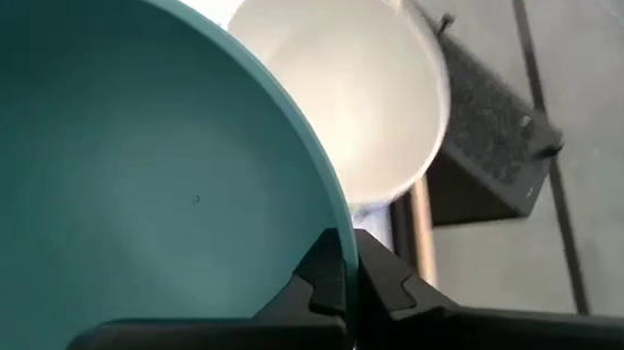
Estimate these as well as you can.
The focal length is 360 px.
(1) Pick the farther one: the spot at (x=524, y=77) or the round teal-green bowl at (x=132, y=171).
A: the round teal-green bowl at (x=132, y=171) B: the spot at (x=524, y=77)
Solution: B
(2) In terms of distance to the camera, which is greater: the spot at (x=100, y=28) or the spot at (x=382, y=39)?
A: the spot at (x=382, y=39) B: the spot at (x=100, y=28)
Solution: A
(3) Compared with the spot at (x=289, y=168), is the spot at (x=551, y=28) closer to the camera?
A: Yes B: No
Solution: B
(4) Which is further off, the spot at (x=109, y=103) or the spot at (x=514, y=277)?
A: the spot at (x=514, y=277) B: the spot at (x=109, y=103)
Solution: A
